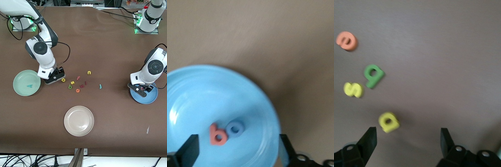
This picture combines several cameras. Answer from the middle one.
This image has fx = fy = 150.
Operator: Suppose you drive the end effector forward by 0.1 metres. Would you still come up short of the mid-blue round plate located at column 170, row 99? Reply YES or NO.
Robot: NO.
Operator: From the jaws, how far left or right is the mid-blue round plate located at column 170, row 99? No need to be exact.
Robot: 10 centimetres left.
